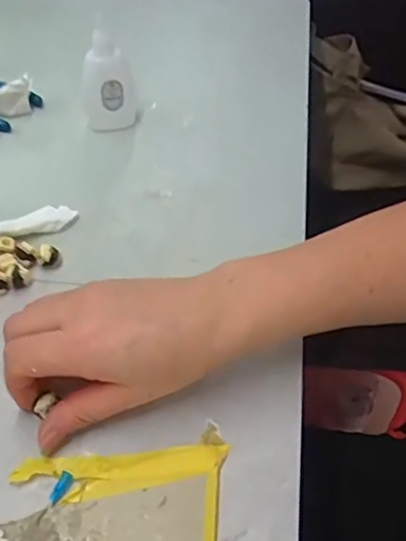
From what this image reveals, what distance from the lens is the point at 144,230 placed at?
1.456ft

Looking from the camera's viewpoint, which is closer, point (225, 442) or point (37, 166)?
point (225, 442)

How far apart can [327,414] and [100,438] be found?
733 millimetres

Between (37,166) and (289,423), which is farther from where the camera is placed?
(37,166)

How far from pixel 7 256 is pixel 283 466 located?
235mm

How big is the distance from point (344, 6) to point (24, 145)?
55.1 cm

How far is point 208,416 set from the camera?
1.118 ft

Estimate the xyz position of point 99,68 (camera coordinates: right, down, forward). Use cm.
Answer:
(-8.5, -16.3, 48.2)

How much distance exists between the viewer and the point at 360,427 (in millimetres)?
933

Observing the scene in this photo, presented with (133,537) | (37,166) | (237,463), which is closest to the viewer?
(133,537)

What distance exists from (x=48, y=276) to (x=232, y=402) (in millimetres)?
163

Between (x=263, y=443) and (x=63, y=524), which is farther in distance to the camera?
(x=263, y=443)

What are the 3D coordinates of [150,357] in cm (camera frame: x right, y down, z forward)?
(-2.8, 4.7, 30.7)

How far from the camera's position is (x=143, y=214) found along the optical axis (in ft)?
1.467

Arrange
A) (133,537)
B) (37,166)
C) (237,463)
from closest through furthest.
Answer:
(133,537), (237,463), (37,166)

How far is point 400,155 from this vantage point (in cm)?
69.8

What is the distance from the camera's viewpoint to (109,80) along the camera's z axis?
489 mm

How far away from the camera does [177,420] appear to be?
33.9 cm

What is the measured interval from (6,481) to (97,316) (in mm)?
109

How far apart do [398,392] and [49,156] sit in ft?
1.971

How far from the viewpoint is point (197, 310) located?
31.4 centimetres

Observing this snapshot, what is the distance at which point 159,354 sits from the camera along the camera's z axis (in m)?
0.308

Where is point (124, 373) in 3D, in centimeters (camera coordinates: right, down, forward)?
(-4.2, 5.5, 30.6)
